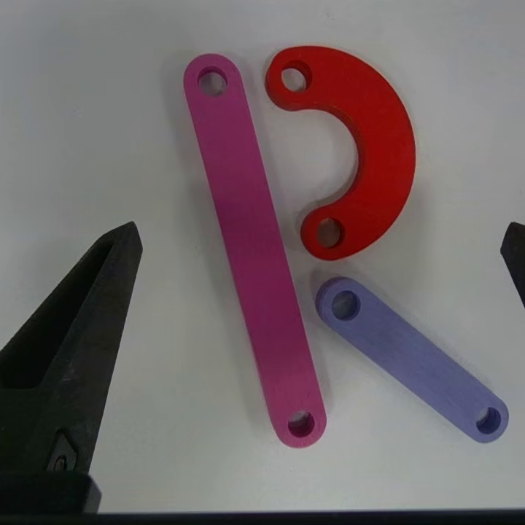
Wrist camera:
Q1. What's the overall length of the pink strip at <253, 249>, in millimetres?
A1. Roughly 127 mm at its longest.

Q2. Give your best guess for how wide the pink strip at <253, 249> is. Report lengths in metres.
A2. That'd be about 0.018 m.

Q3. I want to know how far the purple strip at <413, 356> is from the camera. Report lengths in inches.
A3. That's 6.4 in.

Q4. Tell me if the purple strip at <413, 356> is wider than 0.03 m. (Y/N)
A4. N

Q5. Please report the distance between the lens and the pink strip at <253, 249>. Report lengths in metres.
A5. Its depth is about 0.147 m.

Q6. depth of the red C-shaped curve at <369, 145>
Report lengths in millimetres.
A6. The camera is 153 mm from the red C-shaped curve at <369, 145>.

